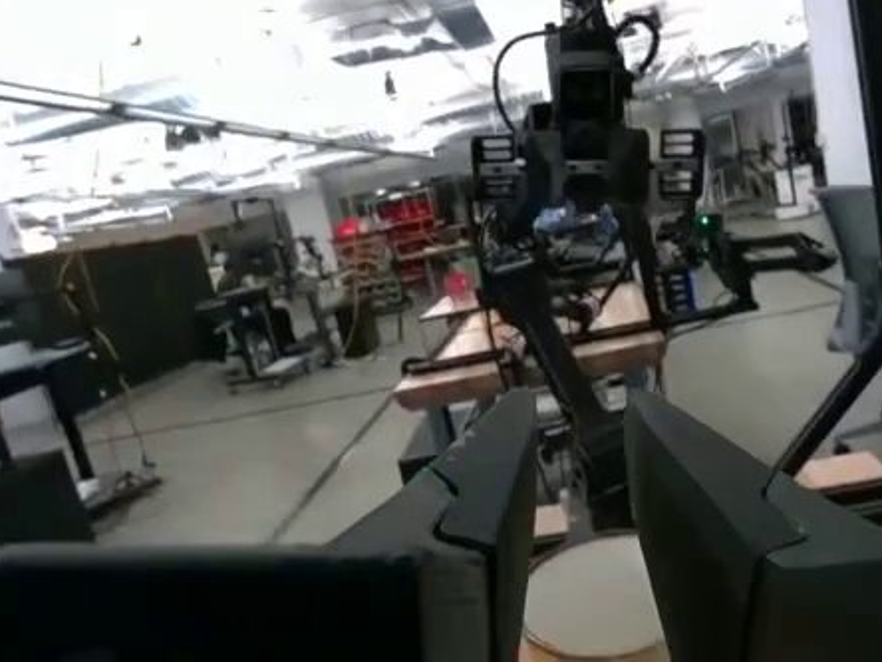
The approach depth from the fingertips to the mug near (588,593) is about 14.2 centimetres.
